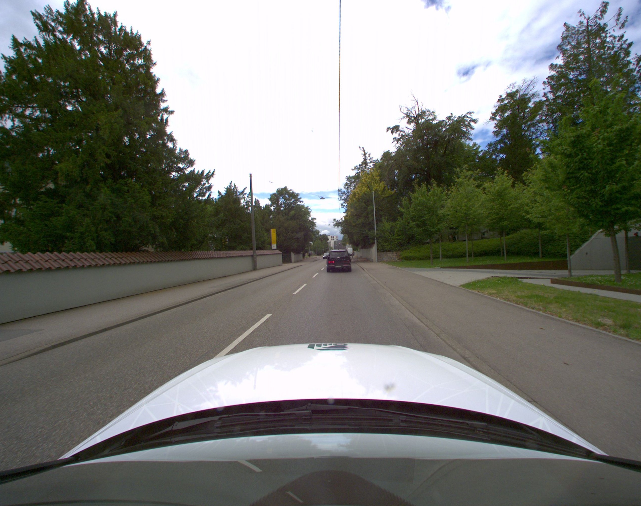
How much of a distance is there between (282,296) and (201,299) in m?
3.19

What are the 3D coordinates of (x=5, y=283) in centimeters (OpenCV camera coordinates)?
(-795, 76, 630)

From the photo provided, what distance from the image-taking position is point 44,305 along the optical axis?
709 centimetres

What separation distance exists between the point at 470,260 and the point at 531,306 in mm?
17955

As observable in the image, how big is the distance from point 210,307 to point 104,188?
6805 mm

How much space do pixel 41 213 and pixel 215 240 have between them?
13.5 metres

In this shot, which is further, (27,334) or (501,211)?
(501,211)

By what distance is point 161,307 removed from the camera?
779 centimetres

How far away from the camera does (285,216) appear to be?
53472mm

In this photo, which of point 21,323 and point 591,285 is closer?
point 21,323

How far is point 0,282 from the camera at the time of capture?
20.4 ft

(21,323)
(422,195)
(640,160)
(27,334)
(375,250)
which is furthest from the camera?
(375,250)

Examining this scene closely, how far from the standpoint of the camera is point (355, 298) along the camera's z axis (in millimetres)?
8077

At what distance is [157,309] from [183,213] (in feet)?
23.0

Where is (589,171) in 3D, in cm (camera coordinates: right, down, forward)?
(870, -259, 768)

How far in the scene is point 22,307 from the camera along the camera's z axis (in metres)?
6.60

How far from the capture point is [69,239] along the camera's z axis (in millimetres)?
9871

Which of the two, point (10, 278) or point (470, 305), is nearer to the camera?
point (470, 305)

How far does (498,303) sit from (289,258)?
128ft

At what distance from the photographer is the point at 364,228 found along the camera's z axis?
1324 inches

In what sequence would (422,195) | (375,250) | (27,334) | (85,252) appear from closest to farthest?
(27,334) < (85,252) < (422,195) < (375,250)

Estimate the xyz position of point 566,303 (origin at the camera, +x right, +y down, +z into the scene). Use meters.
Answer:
(5.75, 1.16, 5.60)

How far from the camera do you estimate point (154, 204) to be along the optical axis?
1228 centimetres
